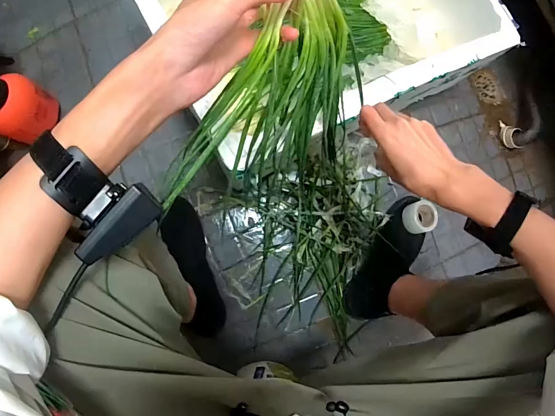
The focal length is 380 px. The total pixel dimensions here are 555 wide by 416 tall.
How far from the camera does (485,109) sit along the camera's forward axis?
89.4 centimetres

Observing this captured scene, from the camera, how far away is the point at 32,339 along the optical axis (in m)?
0.221

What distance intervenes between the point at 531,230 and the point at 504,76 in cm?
83.6

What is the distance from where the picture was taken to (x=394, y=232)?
2.564 ft

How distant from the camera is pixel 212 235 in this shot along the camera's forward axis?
2.597 ft

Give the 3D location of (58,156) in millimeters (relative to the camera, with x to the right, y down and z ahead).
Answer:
(-139, -36, 213)

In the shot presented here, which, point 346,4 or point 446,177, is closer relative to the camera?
point 446,177

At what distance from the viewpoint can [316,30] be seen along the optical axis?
0.320 meters

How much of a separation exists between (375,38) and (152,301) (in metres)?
0.665

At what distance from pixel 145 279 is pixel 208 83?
227 millimetres

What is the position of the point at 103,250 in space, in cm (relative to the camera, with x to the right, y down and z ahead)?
(-12.7, 3.0, 25.7)

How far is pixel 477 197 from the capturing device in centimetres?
34.3

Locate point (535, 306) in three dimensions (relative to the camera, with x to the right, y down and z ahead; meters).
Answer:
(0.266, 0.093, 0.313)

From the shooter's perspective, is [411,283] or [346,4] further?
[346,4]

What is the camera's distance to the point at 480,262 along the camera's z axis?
782 mm

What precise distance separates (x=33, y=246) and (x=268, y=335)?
0.654 metres

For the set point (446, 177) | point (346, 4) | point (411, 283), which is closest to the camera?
point (446, 177)

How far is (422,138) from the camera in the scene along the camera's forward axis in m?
0.399

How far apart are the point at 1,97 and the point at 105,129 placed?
1.890 ft

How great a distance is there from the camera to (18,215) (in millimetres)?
199

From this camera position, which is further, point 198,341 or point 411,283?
point 198,341

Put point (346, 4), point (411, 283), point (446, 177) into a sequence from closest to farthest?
point (446, 177) < point (411, 283) < point (346, 4)

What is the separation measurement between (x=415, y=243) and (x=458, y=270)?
18.5cm
